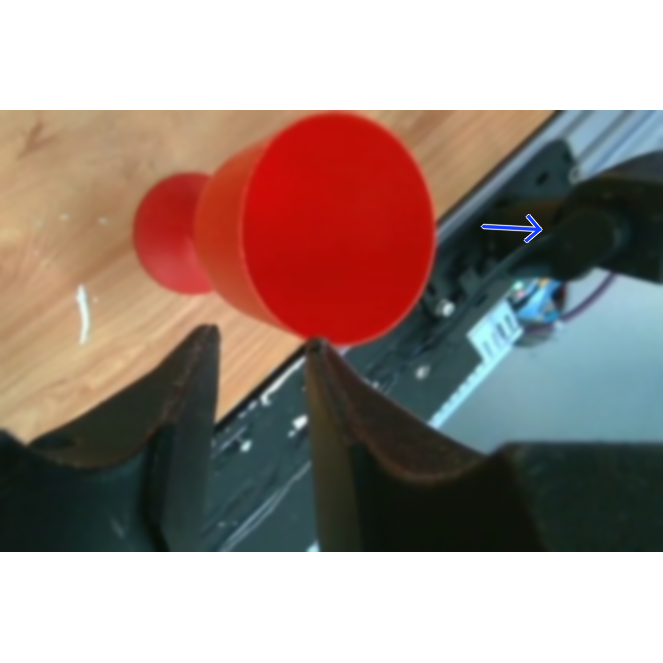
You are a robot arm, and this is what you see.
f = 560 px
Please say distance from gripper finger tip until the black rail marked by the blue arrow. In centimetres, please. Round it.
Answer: 32 centimeters
